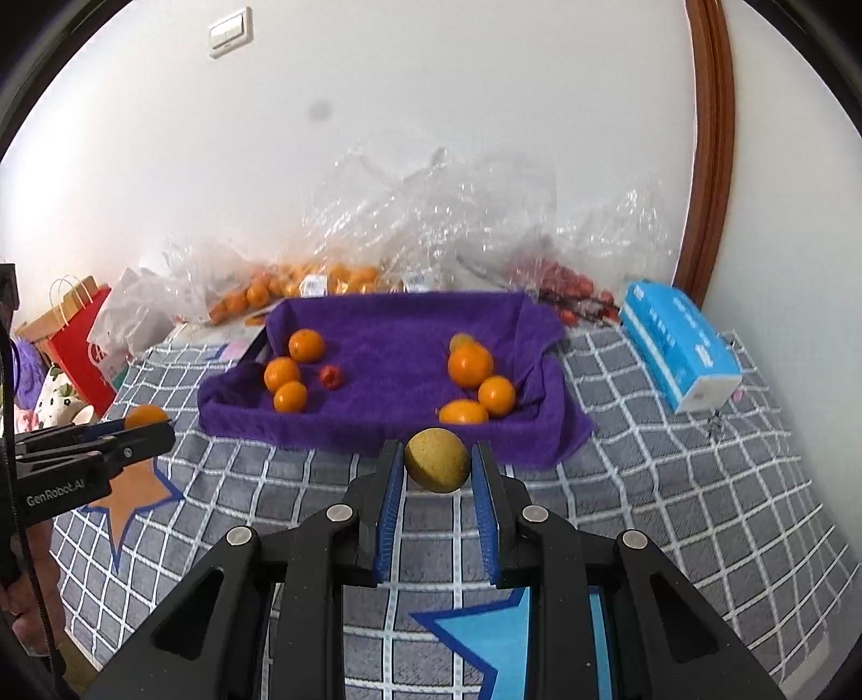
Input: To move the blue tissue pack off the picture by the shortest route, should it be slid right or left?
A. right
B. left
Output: A.
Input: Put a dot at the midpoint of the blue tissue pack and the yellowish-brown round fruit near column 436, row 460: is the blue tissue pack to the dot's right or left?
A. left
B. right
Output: B.
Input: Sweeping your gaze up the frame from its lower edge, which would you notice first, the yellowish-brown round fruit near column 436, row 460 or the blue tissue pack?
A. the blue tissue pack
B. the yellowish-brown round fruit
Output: B.
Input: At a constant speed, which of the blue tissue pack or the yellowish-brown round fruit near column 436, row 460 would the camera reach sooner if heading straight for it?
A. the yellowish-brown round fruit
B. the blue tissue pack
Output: A.
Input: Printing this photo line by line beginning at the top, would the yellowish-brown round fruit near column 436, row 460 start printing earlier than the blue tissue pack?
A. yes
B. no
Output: B.
